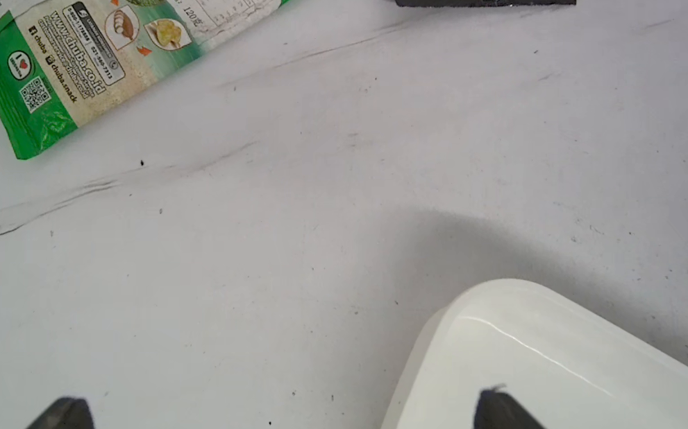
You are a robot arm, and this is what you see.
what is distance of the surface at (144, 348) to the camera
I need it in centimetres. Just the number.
28.4
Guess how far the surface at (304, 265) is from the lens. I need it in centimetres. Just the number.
31.5
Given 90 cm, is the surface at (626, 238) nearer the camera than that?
Yes
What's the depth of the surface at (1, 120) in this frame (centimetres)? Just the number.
26.3
